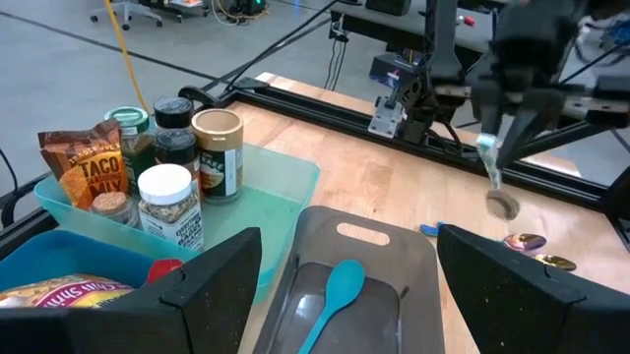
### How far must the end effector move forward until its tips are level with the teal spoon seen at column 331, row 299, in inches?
7.0

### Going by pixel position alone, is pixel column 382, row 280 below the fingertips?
yes

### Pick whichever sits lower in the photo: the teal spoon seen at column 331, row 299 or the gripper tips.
the teal spoon seen at column 331, row 299

